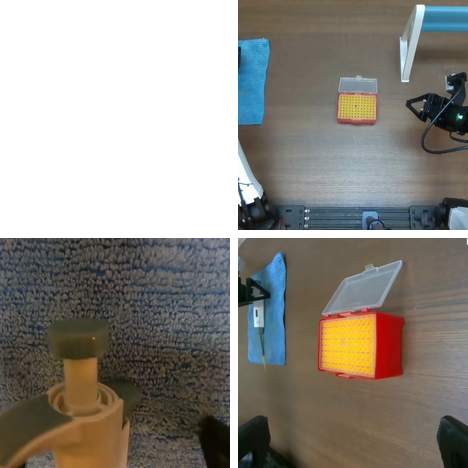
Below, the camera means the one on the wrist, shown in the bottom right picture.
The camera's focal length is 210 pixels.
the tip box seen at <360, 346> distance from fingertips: 180 millimetres
